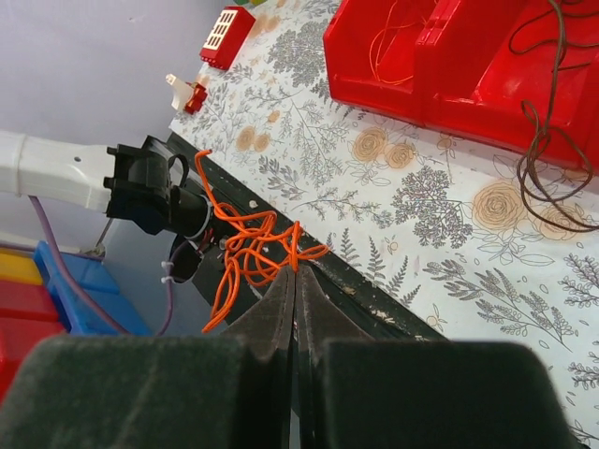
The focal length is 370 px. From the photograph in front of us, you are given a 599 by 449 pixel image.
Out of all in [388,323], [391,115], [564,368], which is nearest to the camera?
[564,368]

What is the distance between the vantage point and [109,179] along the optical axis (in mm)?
407

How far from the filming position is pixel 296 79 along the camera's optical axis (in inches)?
19.48

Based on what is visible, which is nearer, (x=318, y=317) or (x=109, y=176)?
(x=318, y=317)

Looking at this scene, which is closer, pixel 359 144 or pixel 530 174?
pixel 530 174

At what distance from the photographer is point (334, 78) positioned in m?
0.375

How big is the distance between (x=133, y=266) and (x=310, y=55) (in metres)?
0.450

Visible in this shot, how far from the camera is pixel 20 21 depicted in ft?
1.824

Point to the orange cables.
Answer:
(245,235)

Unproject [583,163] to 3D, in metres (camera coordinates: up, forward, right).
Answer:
(0.041, 0.229, 0.178)

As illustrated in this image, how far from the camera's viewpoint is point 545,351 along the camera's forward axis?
23.8 centimetres

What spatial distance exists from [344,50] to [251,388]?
0.385 m

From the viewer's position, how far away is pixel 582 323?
230 millimetres

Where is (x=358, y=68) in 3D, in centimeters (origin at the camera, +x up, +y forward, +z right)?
(16.9, 38.7, 6.2)

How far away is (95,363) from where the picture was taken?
0.107 ft

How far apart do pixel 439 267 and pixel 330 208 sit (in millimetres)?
133

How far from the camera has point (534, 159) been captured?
256 mm

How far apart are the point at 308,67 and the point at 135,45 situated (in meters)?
0.372
